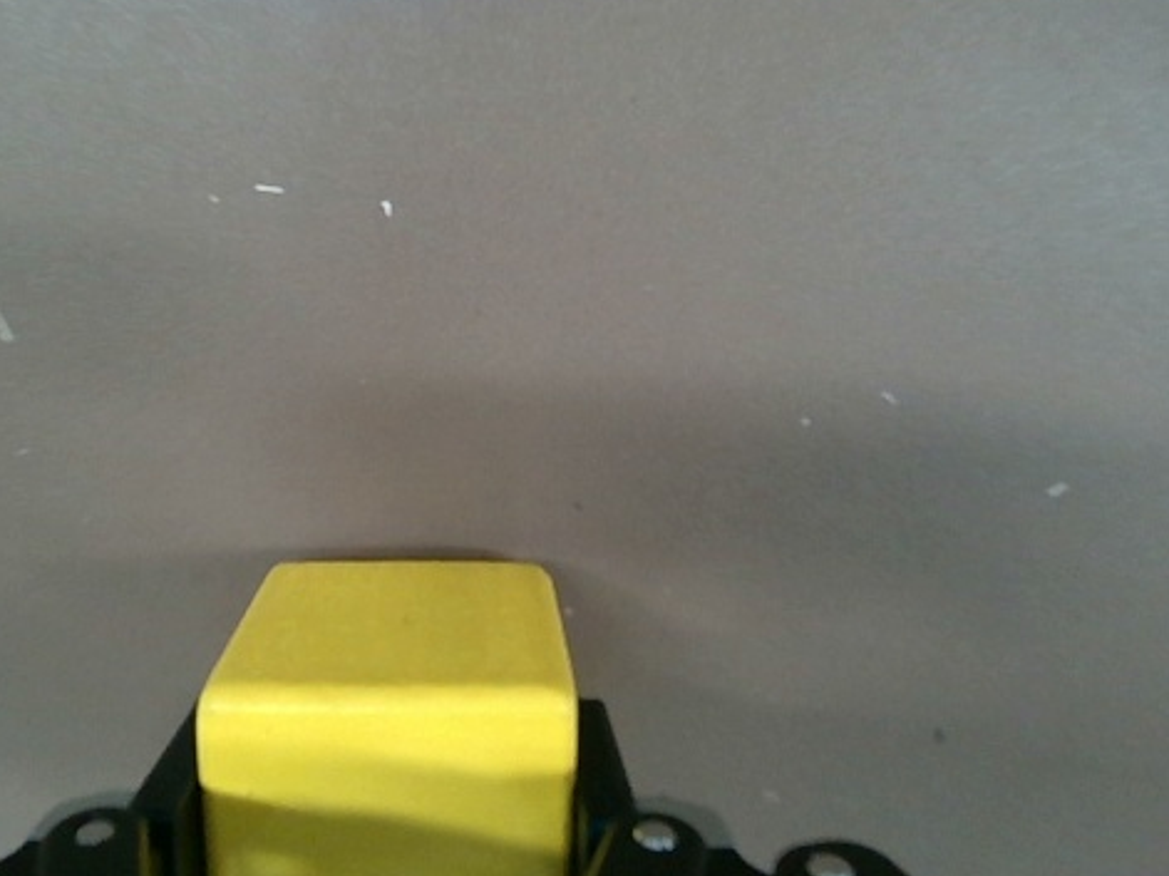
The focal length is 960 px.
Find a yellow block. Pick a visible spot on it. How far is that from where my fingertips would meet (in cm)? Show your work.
Where the fingertips would meet: at (407, 753), depth ≈ 16.4 cm
Yellow block: at (390, 703), depth ≈ 12.5 cm
Ahead = object depth − fingertip depth = 12.5 − 16.4 = -3.9 cm
Right of the fingertips ≈ 0.0 cm
Down from the fingertips ≈ -2.1 cm
Straight-line distance = √(ahead² + right² + down²) = √((-3.9)² + 0.0² + (-2.1)²) = 4.4 cm
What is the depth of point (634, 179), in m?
0.16
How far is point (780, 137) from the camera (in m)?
0.16
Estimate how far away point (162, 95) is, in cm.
15.9
